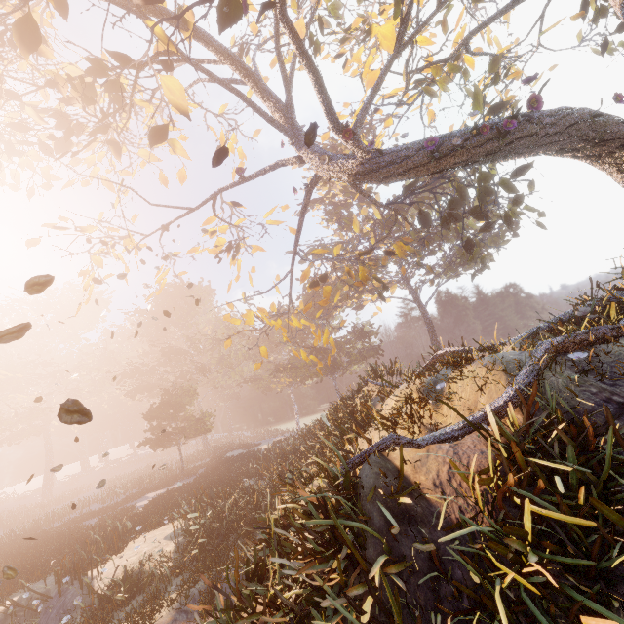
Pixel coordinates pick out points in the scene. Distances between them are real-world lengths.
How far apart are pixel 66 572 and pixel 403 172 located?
65.1 feet

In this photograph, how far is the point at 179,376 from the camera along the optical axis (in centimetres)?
4156

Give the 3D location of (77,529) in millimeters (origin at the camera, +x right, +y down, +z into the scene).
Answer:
(-16147, 15005, 21484)

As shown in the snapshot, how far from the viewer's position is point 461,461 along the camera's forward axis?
4465 mm

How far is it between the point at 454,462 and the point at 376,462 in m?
1.11

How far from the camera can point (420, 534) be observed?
12.8ft

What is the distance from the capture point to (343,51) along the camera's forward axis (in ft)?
35.6

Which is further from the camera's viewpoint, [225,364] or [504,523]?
[225,364]

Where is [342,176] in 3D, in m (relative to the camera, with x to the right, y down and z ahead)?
(0.92, -4.05, 9.37)

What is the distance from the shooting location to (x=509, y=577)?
10.2 ft

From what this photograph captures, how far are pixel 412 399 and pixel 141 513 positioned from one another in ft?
69.4

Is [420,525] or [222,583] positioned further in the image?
[222,583]

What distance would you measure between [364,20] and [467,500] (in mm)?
20124

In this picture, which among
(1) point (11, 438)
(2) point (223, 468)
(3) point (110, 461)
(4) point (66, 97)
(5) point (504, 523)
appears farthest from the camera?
(3) point (110, 461)

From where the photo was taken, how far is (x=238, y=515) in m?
13.8

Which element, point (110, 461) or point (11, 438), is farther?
point (110, 461)

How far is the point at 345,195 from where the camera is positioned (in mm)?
35250

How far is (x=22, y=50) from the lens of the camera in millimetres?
7680

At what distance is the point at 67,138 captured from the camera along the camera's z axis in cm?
1207

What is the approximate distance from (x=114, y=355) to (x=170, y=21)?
57.7 m

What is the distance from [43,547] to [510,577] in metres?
28.5

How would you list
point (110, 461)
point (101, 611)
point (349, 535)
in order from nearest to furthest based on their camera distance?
point (349, 535)
point (101, 611)
point (110, 461)

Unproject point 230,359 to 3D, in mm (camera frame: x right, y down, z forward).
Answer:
(-11987, 6962, 45938)
